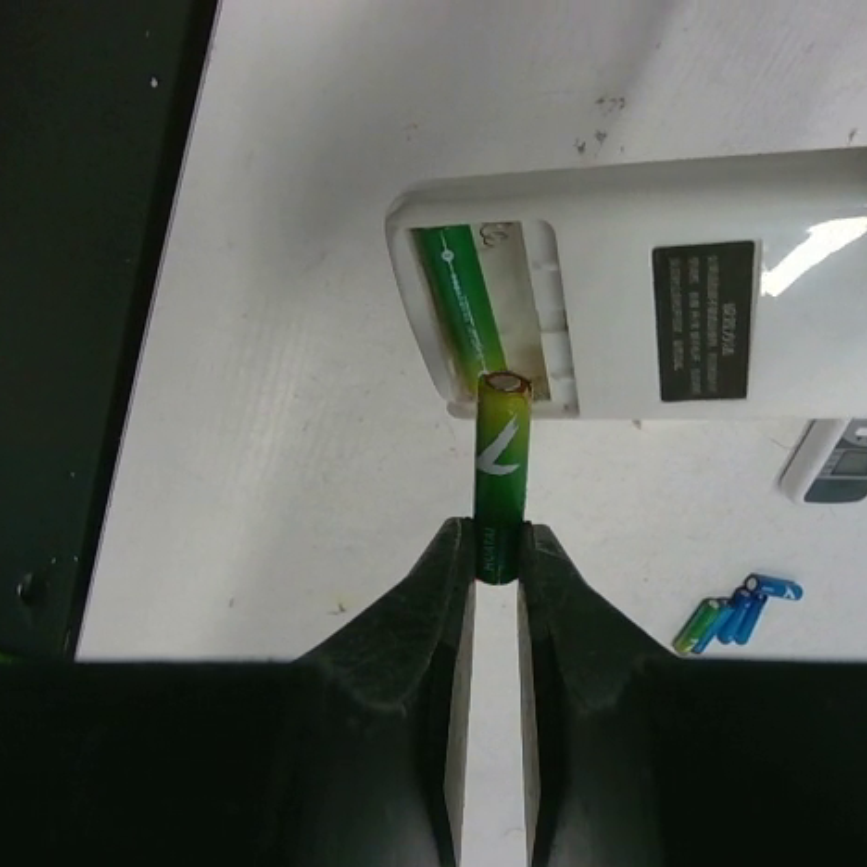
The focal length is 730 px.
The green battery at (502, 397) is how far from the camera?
0.125 m
